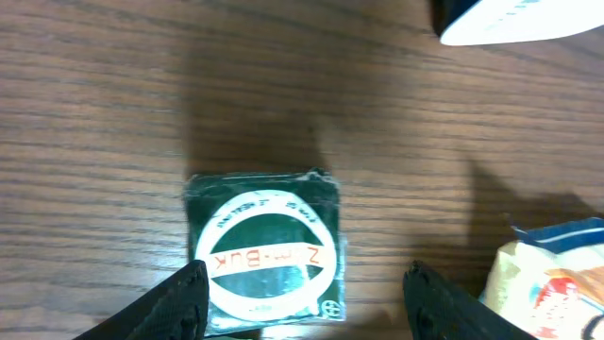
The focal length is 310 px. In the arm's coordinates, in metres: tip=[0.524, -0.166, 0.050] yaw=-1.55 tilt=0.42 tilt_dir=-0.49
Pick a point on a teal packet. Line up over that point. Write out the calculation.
Teal packet: pixel (265, 239)
Spot straight below the gripper: (288, 252)
Offset right in the image ≈ -0.009 m
Offset up in the image ≈ 0.005 m
Image right, in the arm's axes = (cos(yaw), sin(yaw)) = (cos(-1.55), sin(-1.55)) = (0.021, -1.000)
Image up, in the arm's axes = (-sin(yaw), cos(yaw)) = (1.000, 0.021)
Move = offset right · image right + offset up · image up = -0.009 · (0.021, -1.000) + 0.005 · (1.000, 0.021) = (0.005, 0.009) m
New position = tip + move = (0.524, -0.166) + (0.005, 0.009) = (0.529, -0.157) m
Length of the move = √(0.005² + 0.009²) = 0.010 m
Already lined up (within 0.02 m)? 0.010 < 0.02, so yes
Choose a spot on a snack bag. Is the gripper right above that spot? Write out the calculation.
Snack bag: pixel (544, 292)
Spot straight below the gripper: (288, 252)
Offset right in the image ≈ 0.102 m
Offset up in the image ≈ -0.017 m
Image right, in the arm's axes = (cos(yaw), sin(yaw)) = (cos(-1.55), sin(-1.55)) = (0.021, -1.000)
Image up, in the arm's axes = (-sin(yaw), cos(yaw)) = (1.000, 0.021)
Move = offset right · image right + offset up · image up = 0.102 · (0.021, -1.000) + (-0.017) · (1.000, 0.021) = (-0.015, -0.102) m
New position = tip + move = (0.524, -0.166) + (-0.015, -0.102) = (0.509, -0.268) m
Length of the move = √((-0.015)² + (-0.102)²) = 0.103 m
Lined up (within 0.02 m)? 0.103 ≥ 0.02, so no
